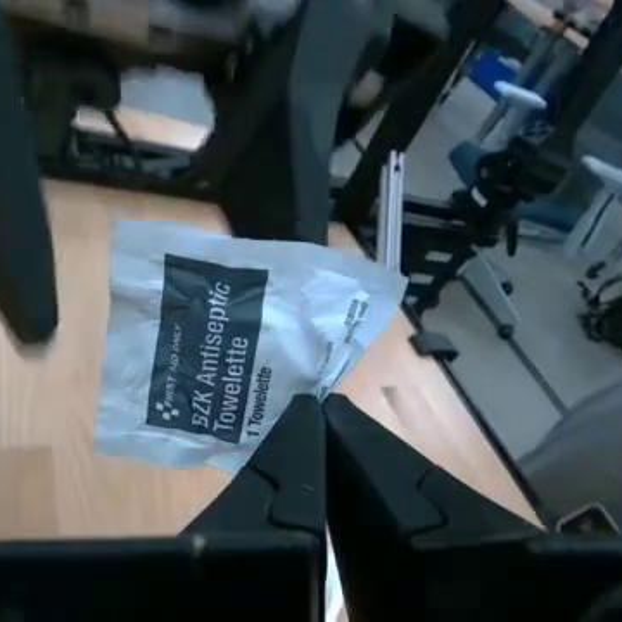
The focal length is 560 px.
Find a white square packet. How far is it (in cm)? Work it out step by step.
Position in the image: (249, 318)
Edges: (107, 335), (350, 371)
Size in pixels = √((350 − 107)² + (371 − 335)²) = 246 px
Physical size ≈ 4.9 cm
Distance = focal length × physical size ÷ size in pixels = 560 × 4.9 ÷ 246 = 11.2 cm
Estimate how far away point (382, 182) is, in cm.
64.3
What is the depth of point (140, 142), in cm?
58.9
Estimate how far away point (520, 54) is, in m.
3.68
